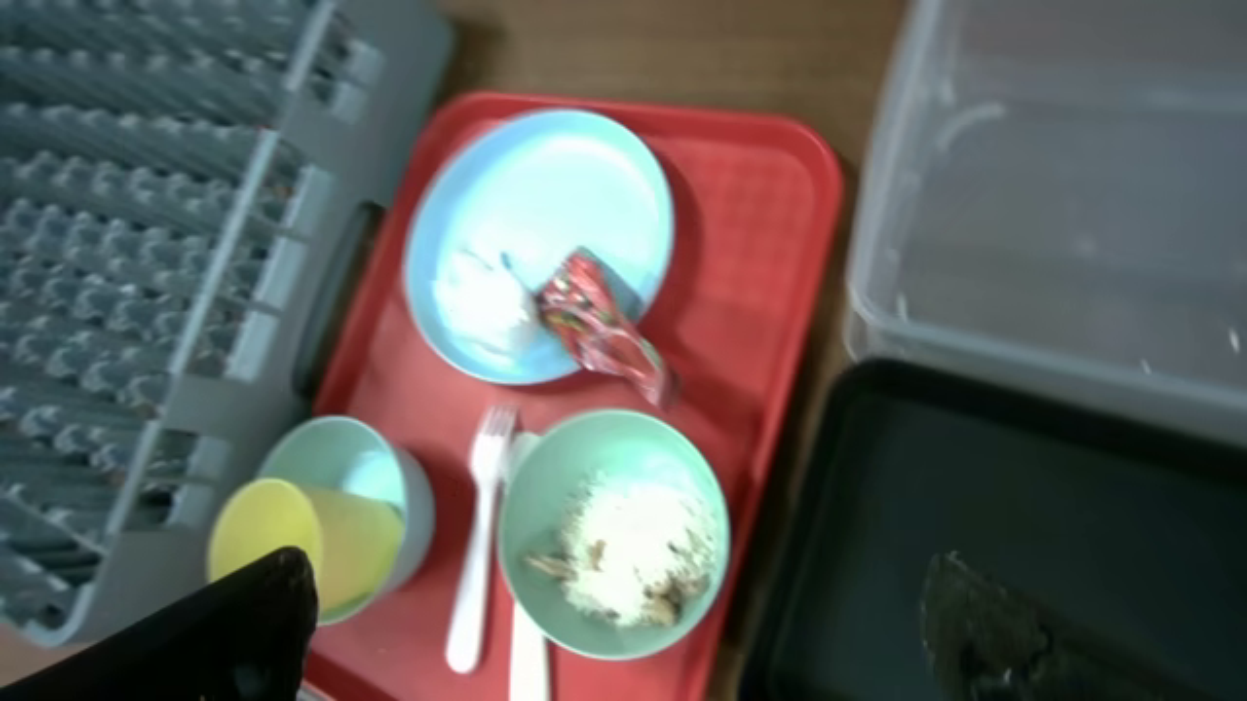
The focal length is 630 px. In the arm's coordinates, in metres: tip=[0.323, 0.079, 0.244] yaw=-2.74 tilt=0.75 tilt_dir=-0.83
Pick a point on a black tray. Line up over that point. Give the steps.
Black tray: at (1084, 503)
Where the gripper would land: (763, 541)
Offset right in the picture ≈ 0.146 m
Offset up in the picture ≈ 0.018 m
Picture right, in the arm's axes = (cos(yaw), sin(yaw)) = (cos(-2.74), sin(-2.74)) = (-0.920, -0.391)
Picture up, in the arm's axes = (-sin(yaw), cos(yaw)) = (0.391, -0.920)
Move = offset right × picture right + offset up × picture up = 0.146 × (-0.920, -0.391) + 0.018 × (0.391, -0.920) = (-0.127, -0.074) m
Goal = tip + move = (0.323, 0.079) + (-0.127, -0.074) = (0.196, 0.005) m
Distance to move = √((-0.127)² + (-0.074)²) = 0.147 m
Lined up already (within 0.02 m)? 0.147 ≥ 0.02, so no
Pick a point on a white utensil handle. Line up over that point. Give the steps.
White utensil handle: at (474, 581)
Where the gripper would land: (763, 541)
Offset right in the picture ≈ -0.167 m
Offset up in the picture ≈ -0.026 m
Picture right, in the arm's axes = (cos(yaw), sin(yaw)) = (cos(-2.74), sin(-2.74)) = (-0.920, -0.391)
Picture up, in the arm's axes = (-sin(yaw), cos(yaw)) = (0.391, -0.920)
Move = offset right × picture right + offset up × picture up = -0.167 × (-0.920, -0.391) + (-0.026) × (0.391, -0.920) = (0.143, 0.089) m
Goal = tip + move = (0.323, 0.079) + (0.143, 0.089) = (0.466, 0.168) m
Distance to move = √(0.143² + 0.089²) = 0.168 m
Lined up already (within 0.02 m)? 0.168 ≥ 0.02, so no
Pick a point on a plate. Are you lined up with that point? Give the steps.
Plate: at (552, 187)
Where the gripper would land: (763, 541)
Offset right in the picture ≈ -0.127 m
Offset up in the picture ≈ 0.223 m
Picture right, in the arm's axes = (cos(yaw), sin(yaw)) = (cos(-2.74), sin(-2.74)) = (-0.920, -0.391)
Picture up, in the arm's axes = (-sin(yaw), cos(yaw)) = (0.391, -0.920)
Move = offset right × picture right + offset up × picture up = -0.127 × (-0.920, -0.391) + 0.223 × (0.391, -0.920) = (0.204, -0.156) m
Goal = tip + move = (0.323, 0.079) + (0.204, -0.156) = (0.527, -0.077) m
Distance to move = √(0.204² + (-0.156)²) = 0.257 m
Lined up (within 0.02 m)? 0.257 ≥ 0.02, so no
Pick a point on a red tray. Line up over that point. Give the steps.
Red tray: at (747, 162)
Where the gripper would land: (763, 541)
Offset right in the picture ≈ 0.002 m
Offset up in the picture ≈ 0.221 m
Picture right, in the arm's axes = (cos(yaw), sin(yaw)) = (cos(-2.74), sin(-2.74)) = (-0.920, -0.391)
Picture up, in the arm's axes = (-sin(yaw), cos(yaw)) = (0.391, -0.920)
Move = offset right × picture right + offset up × picture up = 0.002 × (-0.920, -0.391) + 0.221 × (0.391, -0.920) = (0.085, -0.204) m
Goal = tip + move = (0.323, 0.079) + (0.085, -0.204) = (0.408, -0.125) m
Distance to move = √(0.085² + (-0.204)²) = 0.221 m
Lined up already (within 0.02 m)? 0.221 ≥ 0.02, so no
